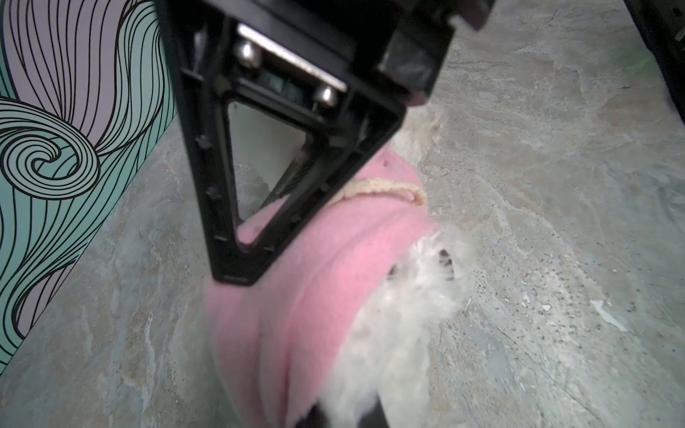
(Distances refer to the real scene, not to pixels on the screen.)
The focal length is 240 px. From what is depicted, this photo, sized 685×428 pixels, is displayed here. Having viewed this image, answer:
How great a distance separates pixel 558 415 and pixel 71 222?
2.089 ft

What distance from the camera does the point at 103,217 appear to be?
42.6cm

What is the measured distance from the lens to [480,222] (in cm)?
22.5

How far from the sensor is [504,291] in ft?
0.64

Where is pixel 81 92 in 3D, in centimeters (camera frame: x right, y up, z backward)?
(-42.5, 19.9, -39.9)

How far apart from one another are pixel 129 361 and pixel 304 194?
32.5cm

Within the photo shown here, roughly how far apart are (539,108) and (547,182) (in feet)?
0.30

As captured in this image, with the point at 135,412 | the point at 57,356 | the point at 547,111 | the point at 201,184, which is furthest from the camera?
the point at 57,356

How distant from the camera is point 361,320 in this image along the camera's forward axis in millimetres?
71

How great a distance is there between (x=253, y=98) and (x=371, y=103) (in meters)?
0.03

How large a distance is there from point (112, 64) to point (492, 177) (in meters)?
0.63

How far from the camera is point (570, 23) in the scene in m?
0.30

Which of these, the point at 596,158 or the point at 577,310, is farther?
the point at 596,158

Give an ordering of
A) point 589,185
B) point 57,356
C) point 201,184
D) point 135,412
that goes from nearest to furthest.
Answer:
point 201,184
point 589,185
point 135,412
point 57,356

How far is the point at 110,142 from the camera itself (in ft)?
1.43

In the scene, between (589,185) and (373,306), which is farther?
(589,185)

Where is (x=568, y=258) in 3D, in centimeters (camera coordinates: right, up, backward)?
(18.6, -2.9, -19.3)

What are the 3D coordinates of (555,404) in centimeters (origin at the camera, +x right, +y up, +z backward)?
(14.5, -11.4, -15.8)

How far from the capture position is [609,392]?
154 mm

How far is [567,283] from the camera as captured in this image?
18.6 cm

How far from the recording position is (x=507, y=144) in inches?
9.94

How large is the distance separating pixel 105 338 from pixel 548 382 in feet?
1.44

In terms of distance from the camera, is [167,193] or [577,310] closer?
[577,310]
